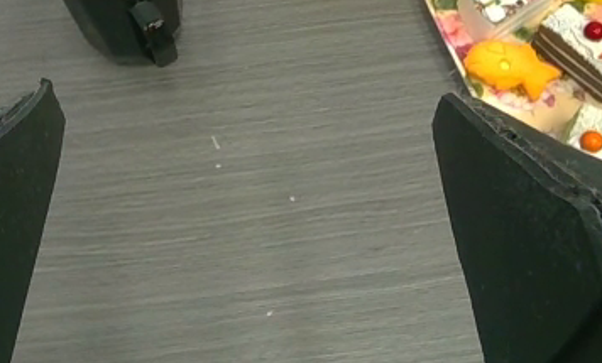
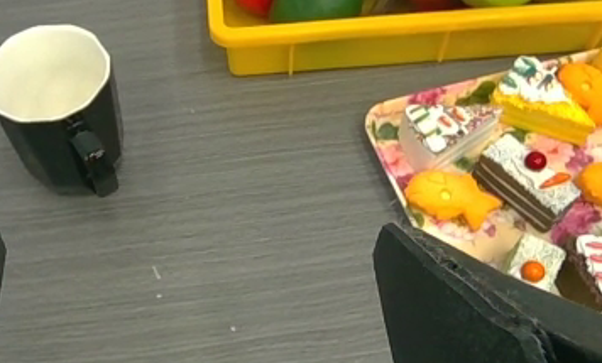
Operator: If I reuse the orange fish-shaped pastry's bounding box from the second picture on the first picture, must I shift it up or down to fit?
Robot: up
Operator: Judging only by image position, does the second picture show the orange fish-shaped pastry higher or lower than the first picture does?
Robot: lower
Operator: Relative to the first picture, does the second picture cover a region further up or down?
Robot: up
